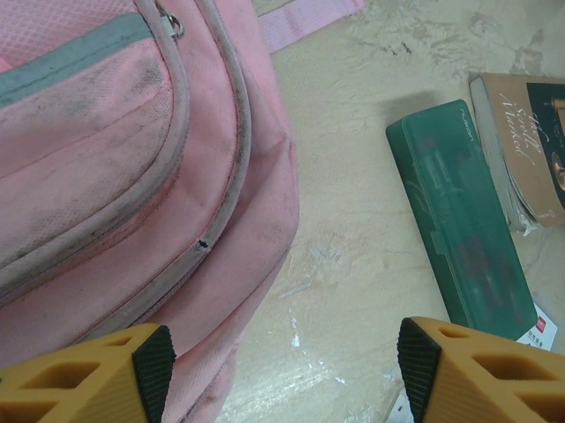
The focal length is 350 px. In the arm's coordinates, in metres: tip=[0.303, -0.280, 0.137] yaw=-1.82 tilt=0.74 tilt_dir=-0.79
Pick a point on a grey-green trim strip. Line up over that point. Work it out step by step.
Grey-green trim strip: at (75, 53)
Spot straight below the gripper: (239, 316)
Gap right in the image: about -0.060 m
Gap up in the image: about 0.085 m
Image right, in the arm's axes = (cos(yaw), sin(yaw)) = (cos(-1.82), sin(-1.82)) = (-0.247, -0.969)
Image up, in the arm's axes = (-sin(yaw), cos(yaw)) = (0.969, -0.247)
Move = gap right * image right + gap up * image up = -0.060 * (-0.247, -0.969) + 0.085 * (0.969, -0.247) = (0.097, 0.037) m
New position = tip + move = (0.303, -0.280) + (0.097, 0.037) = (0.400, -0.243) m
Length of the move = sqrt(0.097^2 + 0.037^2) = 0.104 m
Already lined up (within 0.02 m)? 0.104 >= 0.02, so no
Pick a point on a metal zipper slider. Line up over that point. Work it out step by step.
Metal zipper slider: at (169, 19)
Spot straight below the gripper: (239, 316)
Gap right in the image: about -0.032 m
Gap up in the image: about 0.109 m
Image right, in the arm's axes = (cos(yaw), sin(yaw)) = (cos(-1.82), sin(-1.82)) = (-0.247, -0.969)
Image up, in the arm's axes = (-sin(yaw), cos(yaw)) = (0.969, -0.247)
Move = gap right * image right + gap up * image up = -0.032 * (-0.247, -0.969) + 0.109 * (0.969, -0.247) = (0.114, 0.004) m
New position = tip + move = (0.303, -0.280) + (0.114, 0.004) = (0.417, -0.276) m
Length of the move = sqrt(0.114^2 + 0.004^2) = 0.114 m
Already lined up (within 0.02 m)? 0.114 >= 0.02, so no
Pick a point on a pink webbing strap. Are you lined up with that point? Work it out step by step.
Pink webbing strap: at (298, 18)
Spot straight below the gripper: (239, 316)
Gap right in the image: about 0.063 m
Gap up in the image: about 0.196 m
Image right, in the arm's axes = (cos(yaw), sin(yaw)) = (cos(-1.82), sin(-1.82)) = (-0.247, -0.969)
Image up, in the arm's axes = (-sin(yaw), cos(yaw)) = (0.969, -0.247)
Move = gap right * image right + gap up * image up = 0.063 * (-0.247, -0.969) + 0.196 * (0.969, -0.247) = (0.174, -0.109) m
New position = tip + move = (0.303, -0.280) + (0.174, -0.109) = (0.477, -0.389) m
Length of the move = sqrt(0.174^2 + (-0.109)^2) = 0.205 m
Lined up (within 0.02 m)? 0.205 >= 0.02, so no
